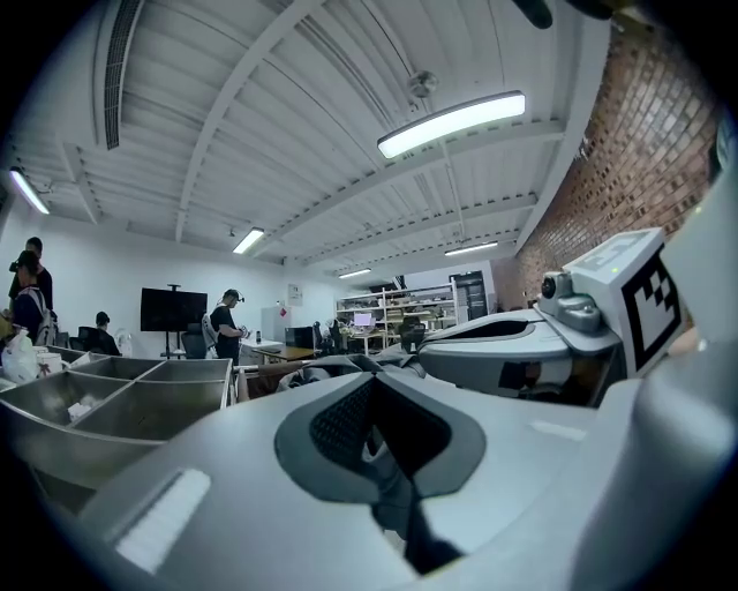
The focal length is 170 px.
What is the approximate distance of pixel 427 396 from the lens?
0.069m

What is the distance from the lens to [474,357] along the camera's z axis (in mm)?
97

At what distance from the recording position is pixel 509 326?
0.130m

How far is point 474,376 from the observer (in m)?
0.098

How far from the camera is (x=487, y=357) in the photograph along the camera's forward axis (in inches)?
3.64

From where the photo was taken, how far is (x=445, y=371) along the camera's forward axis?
0.366 feet

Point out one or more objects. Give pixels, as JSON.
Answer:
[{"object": "grey clothing", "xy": [314, 369]}]

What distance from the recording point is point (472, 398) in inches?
2.31

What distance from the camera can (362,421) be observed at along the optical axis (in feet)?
0.284

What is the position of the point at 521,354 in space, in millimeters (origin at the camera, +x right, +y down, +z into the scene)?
(90, 41, 81)
